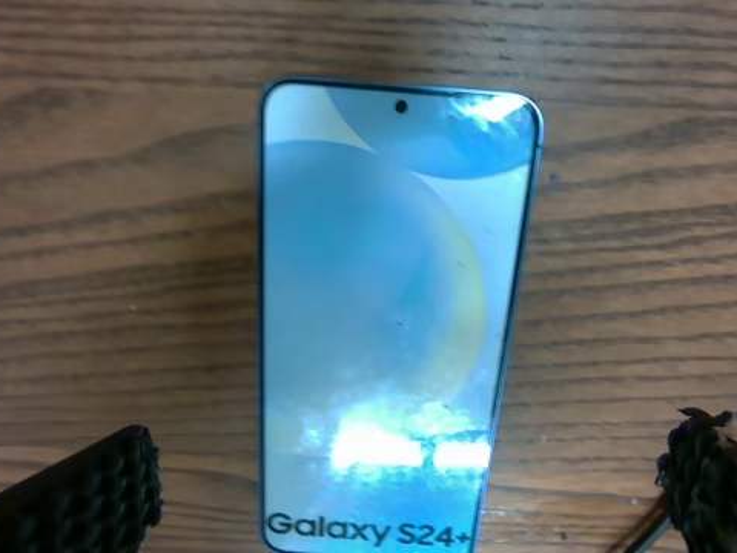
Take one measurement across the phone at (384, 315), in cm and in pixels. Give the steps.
Real size: about 7.3 cm
Edge pixels: (261, 315), (510, 315)
Size in pixels = 510 - 261 = 249 px
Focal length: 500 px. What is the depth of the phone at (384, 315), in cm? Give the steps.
Depth = focal length * real size / size in pixels = 500 * 7.3 / 249 = 14.7 cm
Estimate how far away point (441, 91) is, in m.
0.13
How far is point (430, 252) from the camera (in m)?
0.14
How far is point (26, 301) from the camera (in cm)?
15.6
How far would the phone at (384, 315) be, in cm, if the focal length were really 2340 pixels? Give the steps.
Depth = focal length * real size / size in pixels = 2340 * 7.3 / 249 = 68.6 cm
